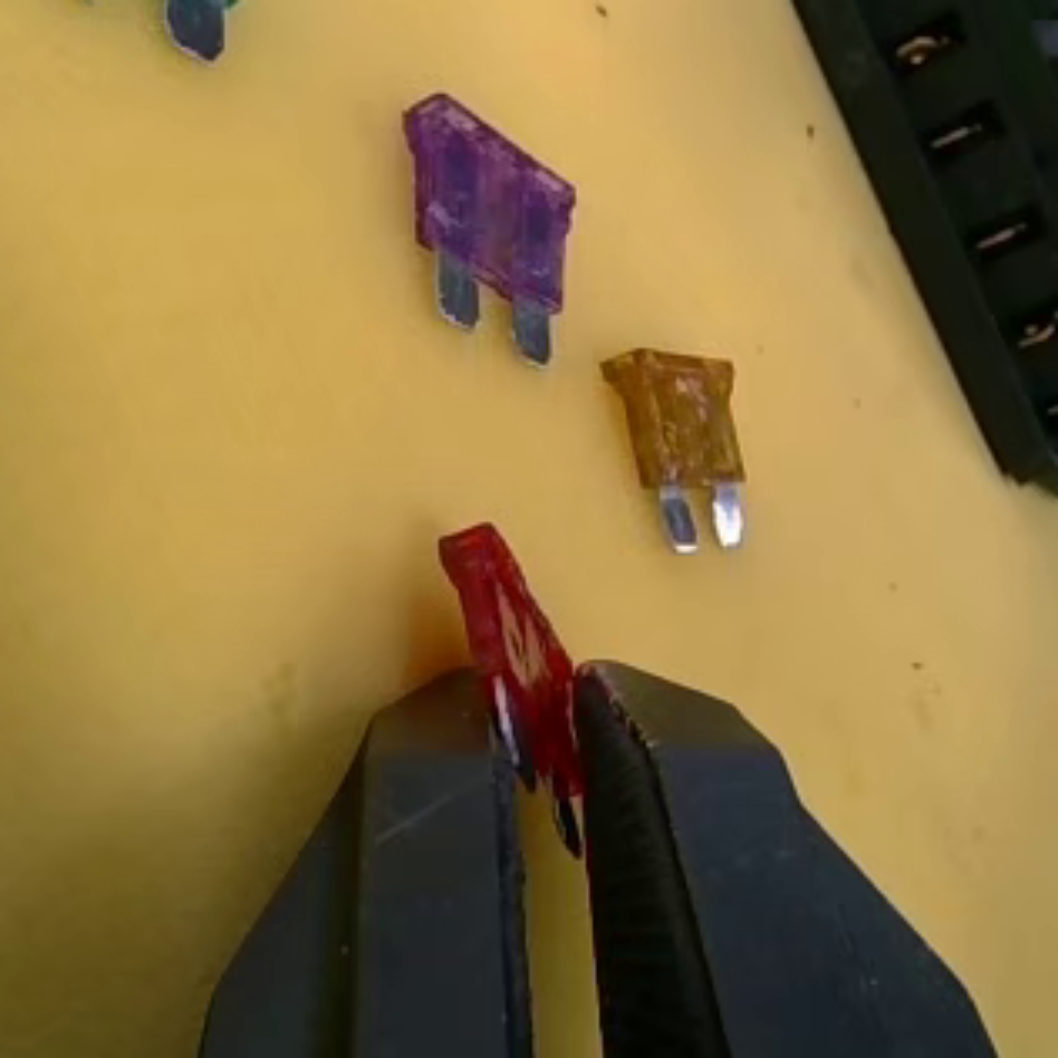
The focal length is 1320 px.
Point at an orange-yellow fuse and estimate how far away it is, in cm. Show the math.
Position in the image: (677, 393)
Opposite edges: (666, 353), (687, 550)
Size in the image = sqrt((687 - 666)^2 + (550 - 353)^2) = 198 px
True size: about 2.0 cm
Distance from the camera = focal length * true size / size in the image = 1320 * 2.0 / 198 = 13.3 cm
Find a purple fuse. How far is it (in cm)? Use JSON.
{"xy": [490, 209], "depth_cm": 11.9}
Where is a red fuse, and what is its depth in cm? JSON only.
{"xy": [527, 674], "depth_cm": 9.9}
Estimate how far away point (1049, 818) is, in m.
0.185
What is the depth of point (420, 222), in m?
0.114
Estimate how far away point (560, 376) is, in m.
0.126
